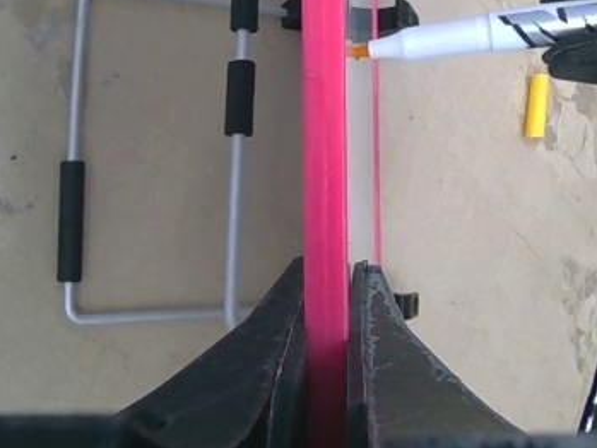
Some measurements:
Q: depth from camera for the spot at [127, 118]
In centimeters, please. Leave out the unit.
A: 34.2
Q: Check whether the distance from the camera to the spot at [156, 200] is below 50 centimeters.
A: yes
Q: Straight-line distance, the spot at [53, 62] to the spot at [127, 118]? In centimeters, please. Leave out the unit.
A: 3.9
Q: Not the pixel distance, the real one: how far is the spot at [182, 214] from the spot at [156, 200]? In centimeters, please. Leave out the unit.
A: 1.4
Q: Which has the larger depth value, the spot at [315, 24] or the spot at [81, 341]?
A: spot at [81, 341]
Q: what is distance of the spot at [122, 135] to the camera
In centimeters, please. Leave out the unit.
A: 34.1
